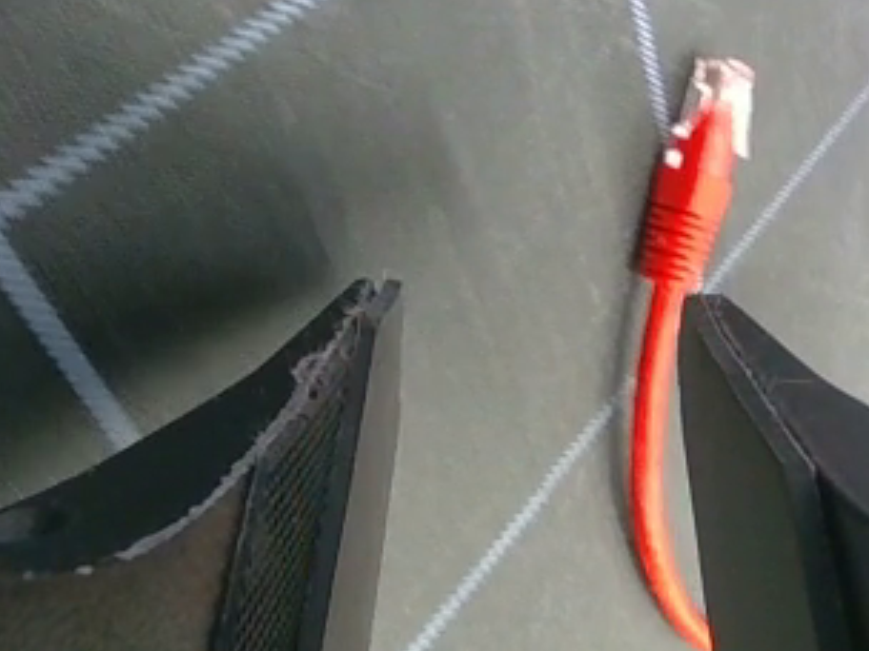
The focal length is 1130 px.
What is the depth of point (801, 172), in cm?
26.0
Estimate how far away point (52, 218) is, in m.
0.120
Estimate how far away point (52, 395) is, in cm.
12.4
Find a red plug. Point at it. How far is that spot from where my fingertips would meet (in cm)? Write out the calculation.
Where the fingertips would meet: pixel (538, 312), depth ~ 14.9 cm
Red plug: pixel (690, 195), depth ~ 20.8 cm
Ahead = object depth - fingertip depth = 20.8 - 14.9 = 5.9 cm
Right of the fingertips ~ 2.7 cm
Down from the fingertips ~ -1.4 cm
Straight-line distance = sqrt(ahead**2 + right**2 + down**2) = sqrt(5.9**2 + 2.7**2 + (-1.4)**2) = 6.6 cm
